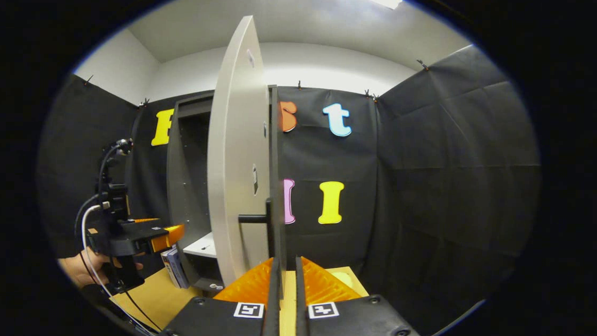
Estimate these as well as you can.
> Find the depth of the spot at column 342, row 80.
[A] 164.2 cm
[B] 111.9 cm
B
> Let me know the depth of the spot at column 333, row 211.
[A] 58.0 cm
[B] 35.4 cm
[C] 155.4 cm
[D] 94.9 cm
D
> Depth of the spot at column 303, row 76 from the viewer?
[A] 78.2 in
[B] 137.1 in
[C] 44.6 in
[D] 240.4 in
C
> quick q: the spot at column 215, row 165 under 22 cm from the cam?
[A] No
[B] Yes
B
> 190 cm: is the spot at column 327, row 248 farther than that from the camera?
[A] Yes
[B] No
B
